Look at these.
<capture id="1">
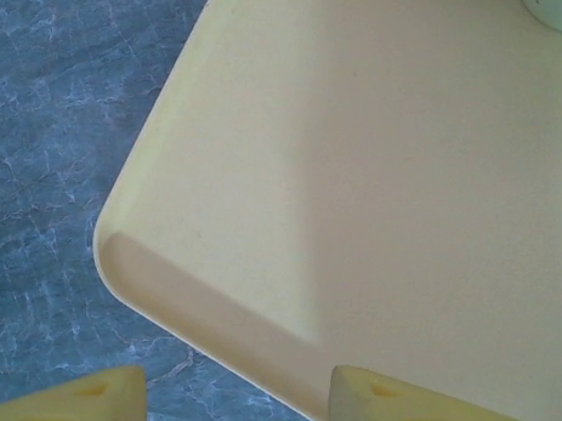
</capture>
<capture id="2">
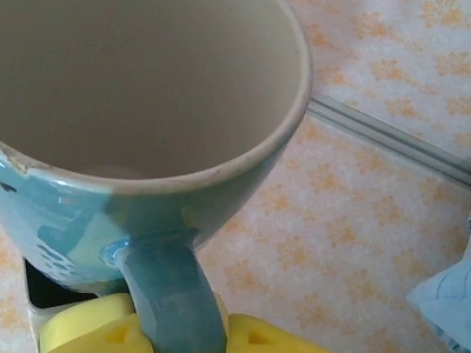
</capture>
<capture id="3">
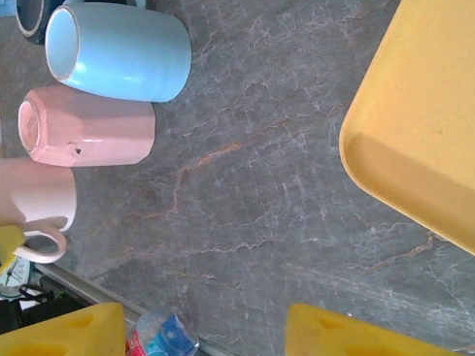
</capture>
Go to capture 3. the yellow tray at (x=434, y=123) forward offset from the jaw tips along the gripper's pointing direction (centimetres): 13.6
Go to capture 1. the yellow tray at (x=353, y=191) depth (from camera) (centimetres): 23.1
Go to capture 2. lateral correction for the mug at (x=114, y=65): left
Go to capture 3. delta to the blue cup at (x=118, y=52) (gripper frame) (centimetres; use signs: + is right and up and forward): [-6.8, 3.1, 24.0]
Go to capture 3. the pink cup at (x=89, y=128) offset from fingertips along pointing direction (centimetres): 25.3
